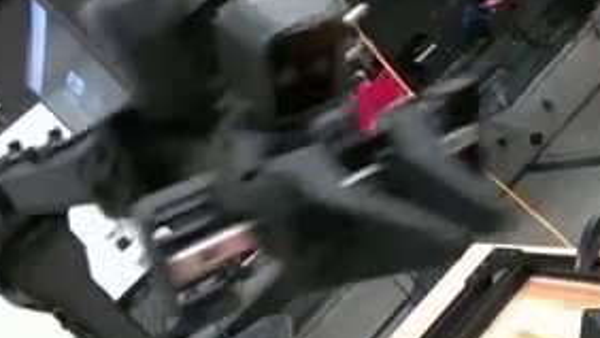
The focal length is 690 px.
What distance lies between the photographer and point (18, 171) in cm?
50.6

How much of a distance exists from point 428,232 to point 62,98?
46.83 inches

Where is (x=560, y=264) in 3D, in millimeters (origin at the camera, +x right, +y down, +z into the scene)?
(282, 103, 718)

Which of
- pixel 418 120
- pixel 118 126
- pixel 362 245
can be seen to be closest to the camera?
pixel 362 245

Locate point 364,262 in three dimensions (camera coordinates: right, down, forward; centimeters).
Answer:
(2.6, 3.7, 27.1)

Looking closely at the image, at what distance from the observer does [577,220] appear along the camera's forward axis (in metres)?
2.74

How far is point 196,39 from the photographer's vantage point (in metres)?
0.35

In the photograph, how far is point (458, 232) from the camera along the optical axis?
10.03 inches

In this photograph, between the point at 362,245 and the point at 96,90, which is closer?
the point at 362,245

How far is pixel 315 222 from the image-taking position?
0.28m

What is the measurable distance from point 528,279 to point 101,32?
1.904ft

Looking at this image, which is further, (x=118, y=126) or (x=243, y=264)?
(x=118, y=126)

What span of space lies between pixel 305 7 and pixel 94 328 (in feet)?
1.28

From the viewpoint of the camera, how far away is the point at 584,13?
14.515ft

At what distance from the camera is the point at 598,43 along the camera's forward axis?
13.633 feet

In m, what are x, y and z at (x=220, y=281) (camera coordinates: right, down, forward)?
(-0.032, 0.047, 0.290)

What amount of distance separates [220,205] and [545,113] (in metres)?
3.90

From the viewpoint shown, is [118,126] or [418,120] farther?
[118,126]

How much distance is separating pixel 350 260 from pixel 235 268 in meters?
0.05

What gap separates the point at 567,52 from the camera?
425.7 centimetres

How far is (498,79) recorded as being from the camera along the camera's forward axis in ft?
13.63

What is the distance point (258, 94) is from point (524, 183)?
131.24 inches

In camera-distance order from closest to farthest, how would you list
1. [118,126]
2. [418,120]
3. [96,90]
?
[418,120] < [118,126] < [96,90]
